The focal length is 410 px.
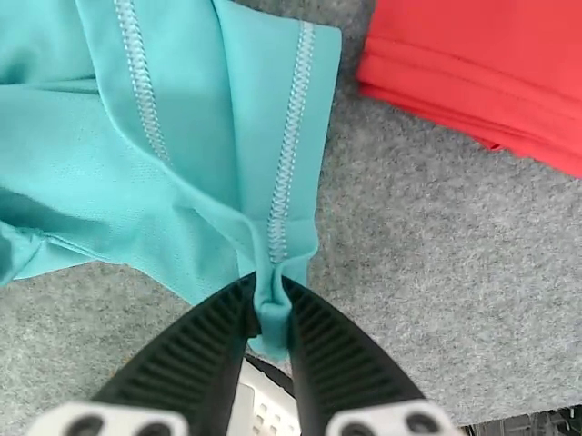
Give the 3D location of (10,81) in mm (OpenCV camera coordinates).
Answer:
(-117, -56, 165)

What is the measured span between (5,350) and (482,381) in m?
0.277

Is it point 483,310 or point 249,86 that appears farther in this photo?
point 483,310

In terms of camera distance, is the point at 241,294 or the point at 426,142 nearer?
the point at 241,294

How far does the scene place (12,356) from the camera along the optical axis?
0.235 m

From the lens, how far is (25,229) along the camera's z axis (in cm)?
17.9

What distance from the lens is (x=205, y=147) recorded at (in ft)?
0.538

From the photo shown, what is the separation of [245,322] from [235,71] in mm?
90

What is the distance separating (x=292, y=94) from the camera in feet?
0.505

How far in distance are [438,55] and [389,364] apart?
11.5 cm

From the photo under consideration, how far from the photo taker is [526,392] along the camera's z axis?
0.246 metres

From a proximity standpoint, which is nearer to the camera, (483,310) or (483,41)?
(483,41)

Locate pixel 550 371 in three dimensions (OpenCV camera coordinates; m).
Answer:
(0.147, 0.090, 0.241)

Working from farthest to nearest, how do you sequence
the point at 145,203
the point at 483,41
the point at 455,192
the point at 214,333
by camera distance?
the point at 455,192 → the point at 145,203 → the point at 483,41 → the point at 214,333

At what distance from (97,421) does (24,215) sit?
14.3cm

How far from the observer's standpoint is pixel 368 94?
6.64 inches

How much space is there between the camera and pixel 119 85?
154 mm

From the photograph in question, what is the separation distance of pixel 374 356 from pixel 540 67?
0.125 metres

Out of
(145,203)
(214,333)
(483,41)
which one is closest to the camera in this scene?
(214,333)

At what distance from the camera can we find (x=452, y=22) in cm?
15.0

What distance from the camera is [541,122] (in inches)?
6.04

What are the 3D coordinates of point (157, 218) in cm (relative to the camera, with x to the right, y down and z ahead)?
(-6.3, 0.0, 18.1)

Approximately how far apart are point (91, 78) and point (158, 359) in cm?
12.6
